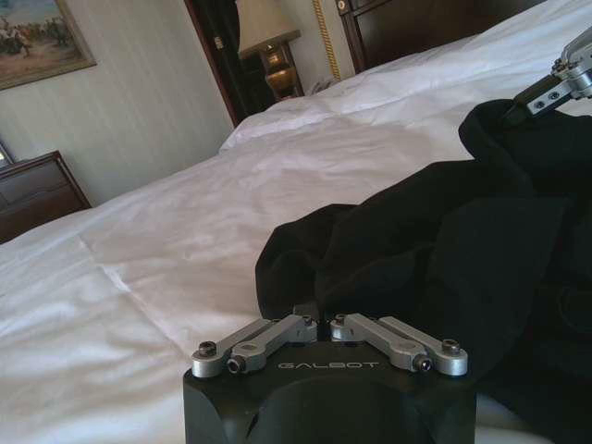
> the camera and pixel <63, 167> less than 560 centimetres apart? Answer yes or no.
Yes.
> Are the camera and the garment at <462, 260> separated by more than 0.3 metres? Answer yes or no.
No.
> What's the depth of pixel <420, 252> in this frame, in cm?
Approximately 21.7 centimetres.
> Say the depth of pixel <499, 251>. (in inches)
Approximately 7.5 inches.
